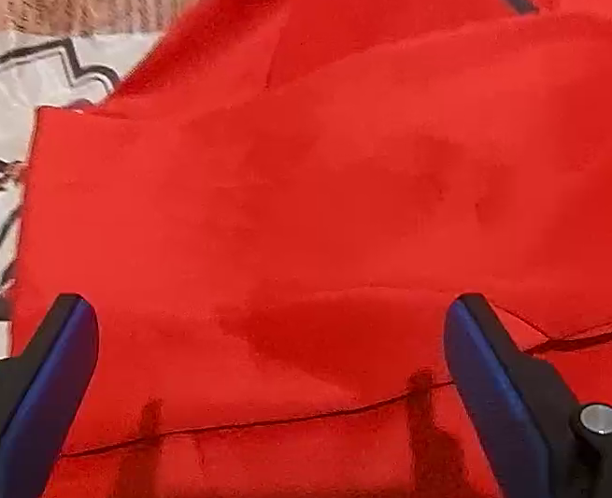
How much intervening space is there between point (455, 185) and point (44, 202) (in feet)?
0.635

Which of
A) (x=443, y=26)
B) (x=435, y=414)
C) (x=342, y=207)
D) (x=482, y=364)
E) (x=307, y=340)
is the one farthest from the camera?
(x=443, y=26)

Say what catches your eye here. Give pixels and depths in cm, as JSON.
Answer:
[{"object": "large red zip jacket", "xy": [410, 160], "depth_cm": 21.8}]

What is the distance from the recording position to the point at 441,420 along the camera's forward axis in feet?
0.539

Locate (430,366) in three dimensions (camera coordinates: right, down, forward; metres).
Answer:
(0.038, 0.037, 0.172)

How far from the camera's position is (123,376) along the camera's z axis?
201 millimetres

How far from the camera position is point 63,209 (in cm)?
26.0

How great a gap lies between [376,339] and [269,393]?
1.49 inches

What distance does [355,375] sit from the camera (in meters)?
0.177

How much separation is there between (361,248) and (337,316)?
0.028 m

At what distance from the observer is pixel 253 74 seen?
30.7 centimetres

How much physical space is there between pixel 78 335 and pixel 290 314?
3.98 inches

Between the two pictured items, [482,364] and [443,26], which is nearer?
[482,364]

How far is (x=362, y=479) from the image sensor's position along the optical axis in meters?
0.159

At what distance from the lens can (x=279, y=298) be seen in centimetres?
20.4

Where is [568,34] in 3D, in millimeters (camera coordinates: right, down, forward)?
(121, -93, 227)

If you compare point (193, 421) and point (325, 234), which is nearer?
point (193, 421)

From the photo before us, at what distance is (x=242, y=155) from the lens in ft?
0.860
